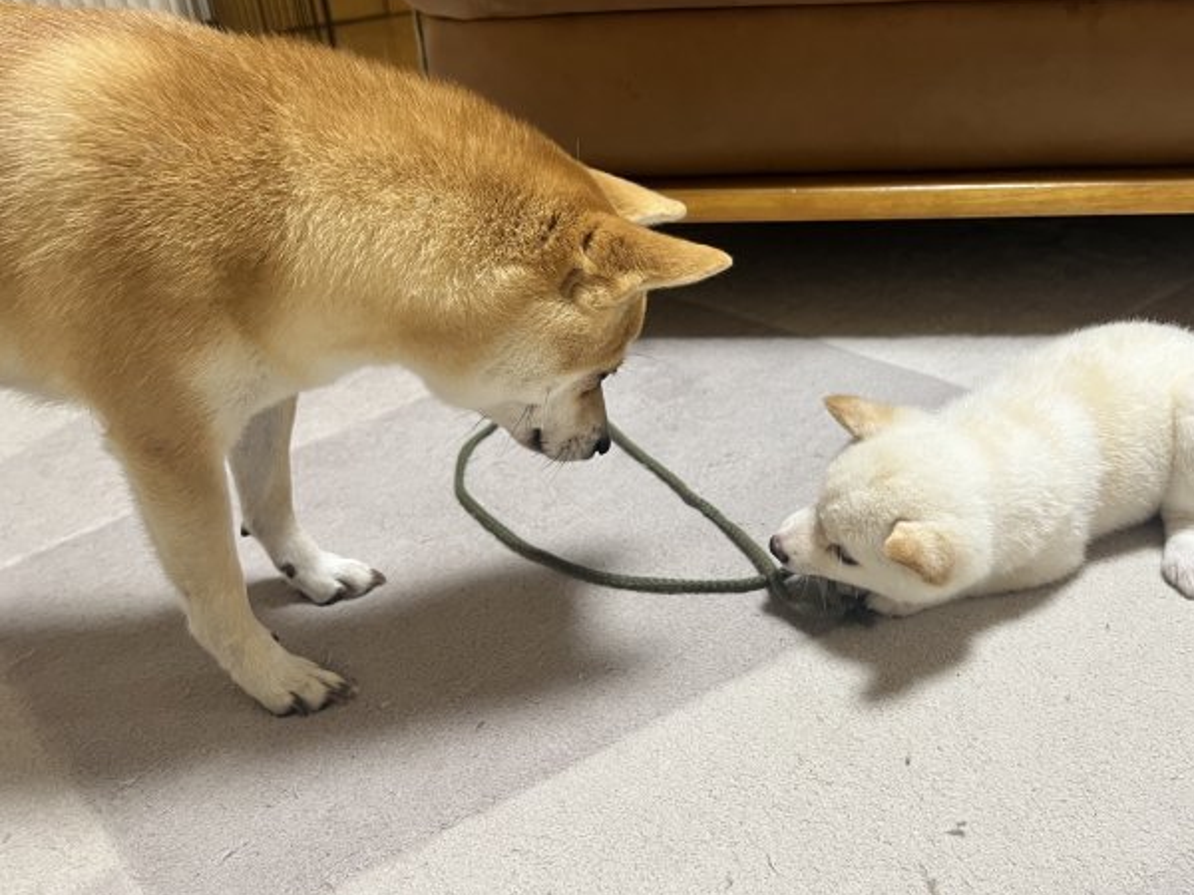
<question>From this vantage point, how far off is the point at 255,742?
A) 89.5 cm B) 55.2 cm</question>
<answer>A</answer>
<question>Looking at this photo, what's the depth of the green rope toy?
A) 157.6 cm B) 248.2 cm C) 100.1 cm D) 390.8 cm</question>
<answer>C</answer>
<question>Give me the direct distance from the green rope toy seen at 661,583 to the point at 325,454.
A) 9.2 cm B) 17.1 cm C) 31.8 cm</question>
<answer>C</answer>
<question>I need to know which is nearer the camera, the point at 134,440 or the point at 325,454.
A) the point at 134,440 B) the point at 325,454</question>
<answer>A</answer>
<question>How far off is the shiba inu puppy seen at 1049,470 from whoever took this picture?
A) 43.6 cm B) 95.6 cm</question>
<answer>B</answer>
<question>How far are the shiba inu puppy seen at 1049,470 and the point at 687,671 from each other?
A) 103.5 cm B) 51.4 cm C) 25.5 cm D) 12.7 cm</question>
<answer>C</answer>
